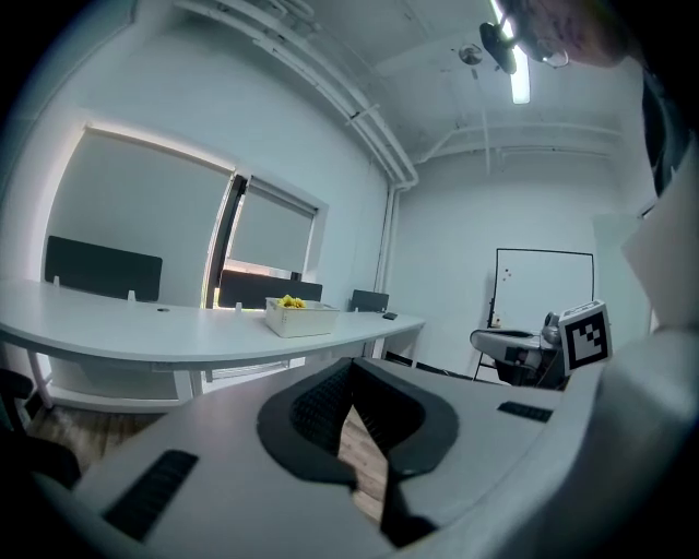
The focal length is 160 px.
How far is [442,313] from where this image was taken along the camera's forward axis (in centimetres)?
200.8

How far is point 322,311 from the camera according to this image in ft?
2.688

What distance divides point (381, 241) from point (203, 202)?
6.749ft

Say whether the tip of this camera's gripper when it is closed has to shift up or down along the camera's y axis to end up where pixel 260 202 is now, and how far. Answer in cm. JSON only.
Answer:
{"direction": "up", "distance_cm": 67.6}

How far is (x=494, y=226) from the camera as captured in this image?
171.5 cm

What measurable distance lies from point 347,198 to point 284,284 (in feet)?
3.787

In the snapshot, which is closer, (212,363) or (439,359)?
(212,363)

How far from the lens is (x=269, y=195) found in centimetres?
122.2

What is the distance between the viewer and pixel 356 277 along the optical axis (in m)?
1.930

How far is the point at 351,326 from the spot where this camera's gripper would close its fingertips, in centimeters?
106.4

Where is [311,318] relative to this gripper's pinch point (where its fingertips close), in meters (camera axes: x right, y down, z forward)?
(-0.187, 0.136, 0.665)

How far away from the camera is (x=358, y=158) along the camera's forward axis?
1760 millimetres

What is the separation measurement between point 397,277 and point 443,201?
4.488 ft

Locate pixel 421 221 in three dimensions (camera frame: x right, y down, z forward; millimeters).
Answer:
(1091, -883, 2309)

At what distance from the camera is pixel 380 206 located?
2204mm

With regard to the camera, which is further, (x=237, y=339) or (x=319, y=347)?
(x=319, y=347)

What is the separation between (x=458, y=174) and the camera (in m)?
2.020

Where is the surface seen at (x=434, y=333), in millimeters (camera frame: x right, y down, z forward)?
(1153, 737, 2034)

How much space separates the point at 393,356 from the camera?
2.357 m

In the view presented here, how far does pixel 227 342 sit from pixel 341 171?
5.788 ft

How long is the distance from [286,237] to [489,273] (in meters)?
2.381

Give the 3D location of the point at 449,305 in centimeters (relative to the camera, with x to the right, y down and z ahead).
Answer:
(132.8, 34.4, 197.6)

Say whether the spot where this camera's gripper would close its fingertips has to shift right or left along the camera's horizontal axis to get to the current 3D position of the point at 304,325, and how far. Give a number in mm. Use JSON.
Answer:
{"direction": "left", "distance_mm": 219}

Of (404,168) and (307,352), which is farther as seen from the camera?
(404,168)

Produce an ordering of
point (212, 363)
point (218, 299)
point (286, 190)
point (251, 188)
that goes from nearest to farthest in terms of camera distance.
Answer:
point (212, 363), point (218, 299), point (251, 188), point (286, 190)

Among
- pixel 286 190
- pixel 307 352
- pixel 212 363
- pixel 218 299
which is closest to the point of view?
pixel 212 363

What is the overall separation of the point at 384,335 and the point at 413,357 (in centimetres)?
139.9
